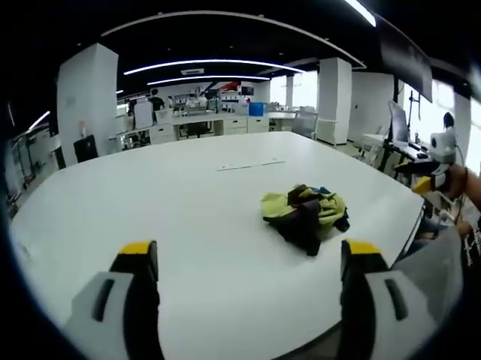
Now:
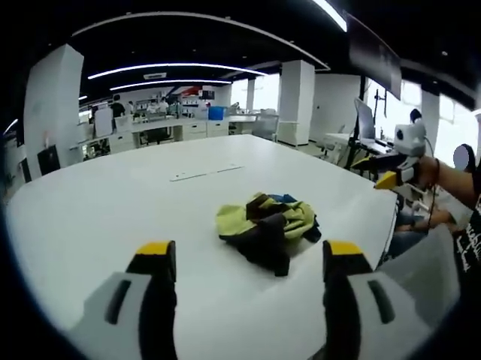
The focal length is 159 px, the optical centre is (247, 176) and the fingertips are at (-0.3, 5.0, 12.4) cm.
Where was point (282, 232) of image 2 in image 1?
[316, 217]
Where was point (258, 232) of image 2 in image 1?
[297, 216]
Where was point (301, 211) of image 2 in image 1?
[334, 202]
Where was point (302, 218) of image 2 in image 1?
[334, 207]
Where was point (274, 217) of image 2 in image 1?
[312, 203]
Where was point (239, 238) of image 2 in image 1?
[280, 220]
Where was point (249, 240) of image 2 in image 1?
[288, 222]
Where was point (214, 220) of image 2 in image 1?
[259, 204]
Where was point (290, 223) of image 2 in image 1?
[324, 211]
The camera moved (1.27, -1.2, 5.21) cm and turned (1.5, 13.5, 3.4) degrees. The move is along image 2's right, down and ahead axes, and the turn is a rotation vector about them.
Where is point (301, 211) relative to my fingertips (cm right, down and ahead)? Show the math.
Match in image 1: (334, 202)
Lens distortion: large, but it mostly cancels out here
Without the rotation = (334, 202) rotated by (-1.5, -13.5, -3.4) degrees = (292, 200)
Disparity in y = 200 − 211 = -11 px
Pixels from centre = 200 − 176 = 24 px
Depth = (focal length × move down − pixels from centre × move ahead) ÷ disparity = (159 × (-1.2) − 24 × 5.21) ÷ (-11) = (-190.8 − 125.04) ÷ (-11) = -315.84 ÷ (-11) = 28.7 cm
Right of the camera ≈ 10.5 cm
Down from the camera ≈ 6.9 cm
Offset = (right, down, depth) − fingertips = (10.5, 6.9, 28.7) − (-0.3, 5.0, 12.4) = (10.8, 1.9, 16.3) cm
Would closing now pinch that exact spot? no
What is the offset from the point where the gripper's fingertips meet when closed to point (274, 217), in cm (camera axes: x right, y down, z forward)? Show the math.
Match in image 1: (312, 203)
Lens distortion: small
Without the rotation = (312, 203) rotated by (-1.5, -13.5, -3.4) degrees = (273, 203)
Disparity in y = 203 − 217 = -14 px
Pixels from centre = 203 − 176 = 27 px
Depth = (focal length × move down − pixels from centre × move ahead) ÷ disparity = (159 × (-1.2) − 27 × 5.21) ÷ (-14) = (-190.8 − 140.67) ÷ (-14) = -331.47 ÷ (-14) = 23.7 cm
Right of the camera ≈ 4.2 cm
Down from the camera ≈ 6.3 cm
Offset = (right, down, depth) − fingertips = (4.2, 6.3, 23.7) − (-0.3, 5.0, 12.4) = (4.5, 1.3, 11.3) cm
Would closing now pinch that exact spot? no
